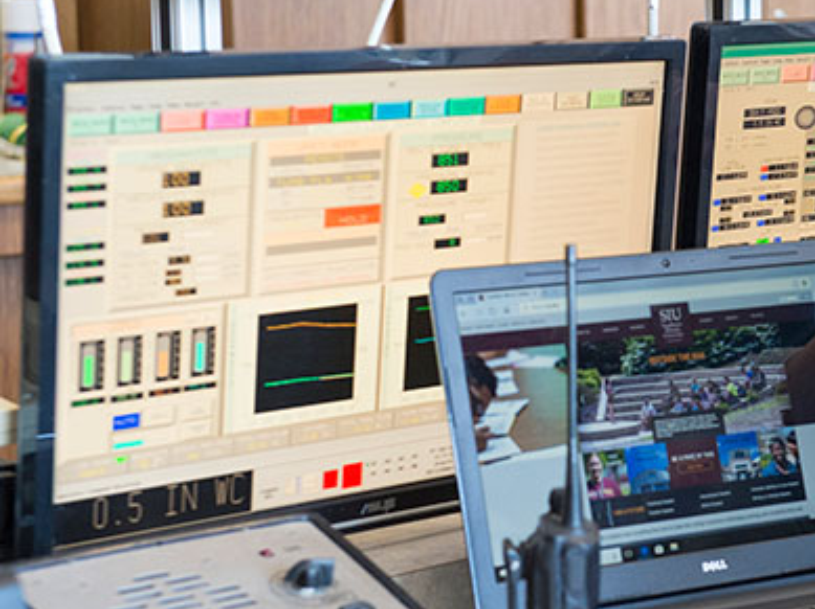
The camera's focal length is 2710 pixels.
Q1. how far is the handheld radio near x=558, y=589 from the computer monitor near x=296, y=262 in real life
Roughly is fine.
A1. Approximately 33 cm.

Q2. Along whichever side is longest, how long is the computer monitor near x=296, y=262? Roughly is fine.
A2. Approximately 49 cm.

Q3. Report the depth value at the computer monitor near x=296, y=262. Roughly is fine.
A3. Approximately 180 cm.

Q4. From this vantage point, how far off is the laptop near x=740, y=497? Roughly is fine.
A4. Approximately 182 cm.

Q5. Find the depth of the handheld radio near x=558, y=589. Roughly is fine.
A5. Approximately 159 cm.

